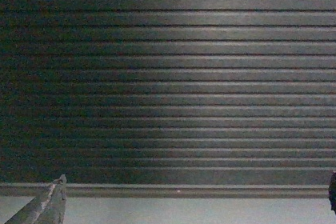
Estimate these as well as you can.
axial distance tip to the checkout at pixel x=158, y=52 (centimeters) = 38.7
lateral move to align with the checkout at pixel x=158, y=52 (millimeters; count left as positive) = 24
